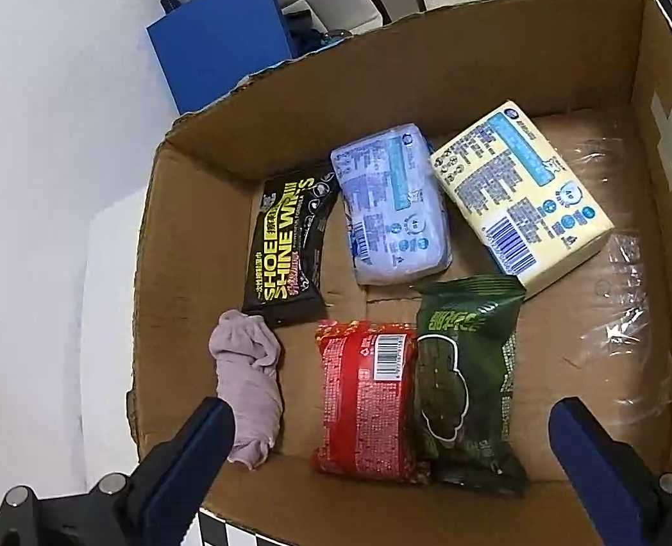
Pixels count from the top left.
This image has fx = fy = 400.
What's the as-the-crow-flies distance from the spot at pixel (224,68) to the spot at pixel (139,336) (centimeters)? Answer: Straight line: 68.7 centimeters.
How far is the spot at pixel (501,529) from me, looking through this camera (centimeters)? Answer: 13.9 centimeters from the camera.
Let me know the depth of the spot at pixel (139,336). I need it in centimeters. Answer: Maybe 25.4 centimeters.
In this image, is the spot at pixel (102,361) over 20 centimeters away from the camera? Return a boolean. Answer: True
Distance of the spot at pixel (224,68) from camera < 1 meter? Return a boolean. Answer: True
